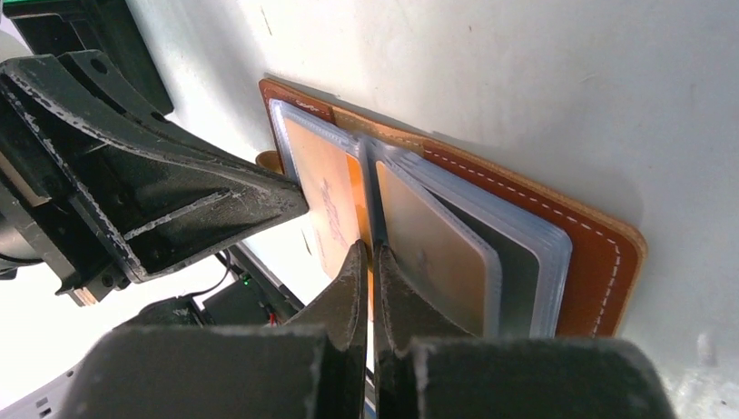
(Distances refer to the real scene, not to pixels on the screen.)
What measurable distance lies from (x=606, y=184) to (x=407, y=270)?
2.83 inches

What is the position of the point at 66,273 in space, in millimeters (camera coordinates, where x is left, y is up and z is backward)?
(130, -27, -168)

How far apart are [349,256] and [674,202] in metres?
0.087

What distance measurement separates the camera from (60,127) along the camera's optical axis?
0.525 ft

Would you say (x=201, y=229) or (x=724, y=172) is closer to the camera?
(x=724, y=172)

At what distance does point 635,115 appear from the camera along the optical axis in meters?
0.063

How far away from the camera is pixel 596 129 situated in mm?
69

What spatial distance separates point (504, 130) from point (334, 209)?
3.68 inches

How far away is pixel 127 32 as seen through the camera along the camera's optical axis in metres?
0.326

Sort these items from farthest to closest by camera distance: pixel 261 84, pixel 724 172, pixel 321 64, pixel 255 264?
pixel 255 264 → pixel 261 84 → pixel 321 64 → pixel 724 172

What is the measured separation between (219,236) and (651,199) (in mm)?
174

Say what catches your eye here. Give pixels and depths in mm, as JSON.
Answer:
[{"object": "brown cover", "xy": [605, 254], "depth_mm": 77}, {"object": "orange-tan card", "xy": [358, 194], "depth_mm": 139}]

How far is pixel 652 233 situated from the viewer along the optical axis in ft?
0.232

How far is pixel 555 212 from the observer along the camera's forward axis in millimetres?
83

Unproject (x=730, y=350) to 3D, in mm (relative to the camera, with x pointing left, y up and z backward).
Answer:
(-66, -26, -70)

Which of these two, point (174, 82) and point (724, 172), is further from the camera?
point (174, 82)

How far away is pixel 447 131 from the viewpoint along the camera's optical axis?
10.0 centimetres

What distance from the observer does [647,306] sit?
79 millimetres
